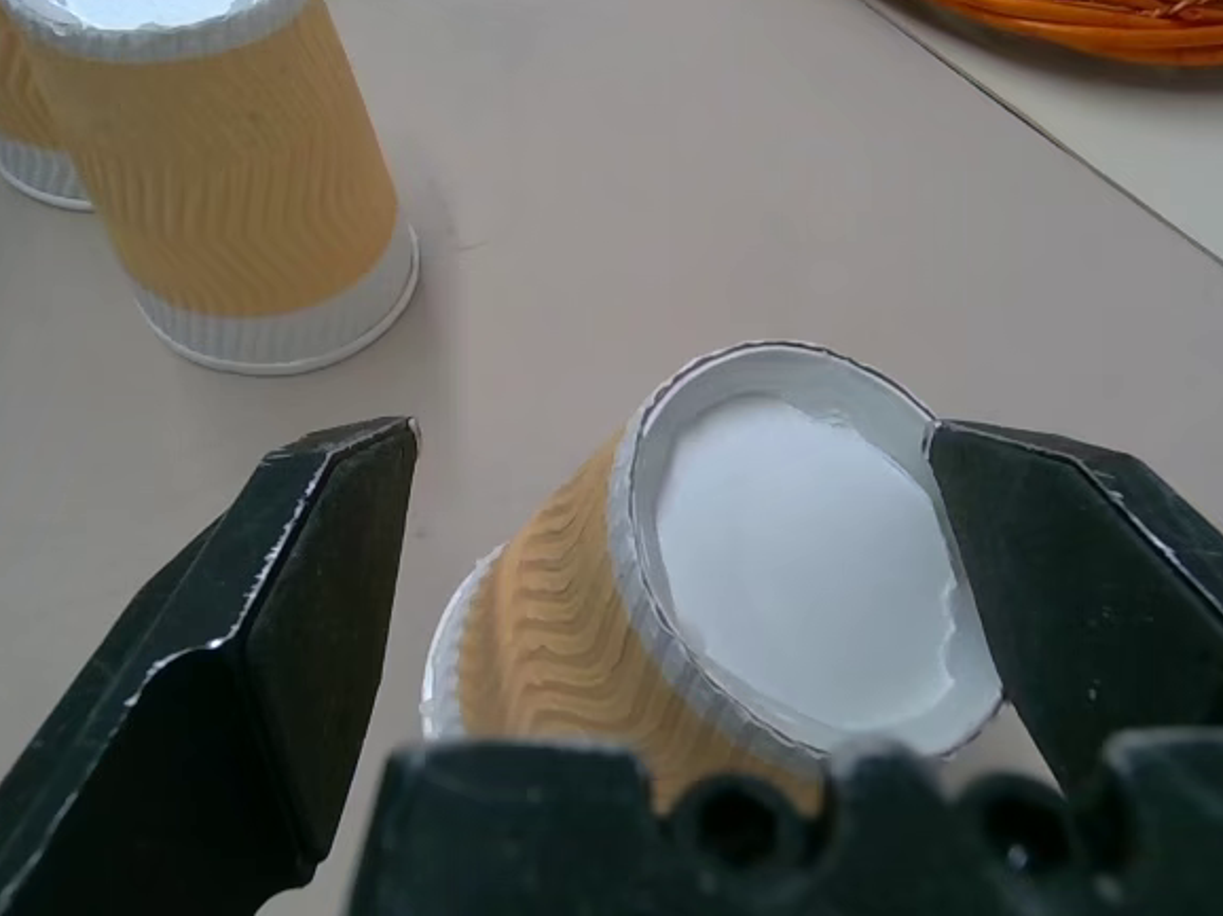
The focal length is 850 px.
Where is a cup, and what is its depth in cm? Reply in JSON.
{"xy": [185, 47], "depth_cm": 14.3}
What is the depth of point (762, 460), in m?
0.105
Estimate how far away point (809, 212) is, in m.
0.242
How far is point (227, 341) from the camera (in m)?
0.192
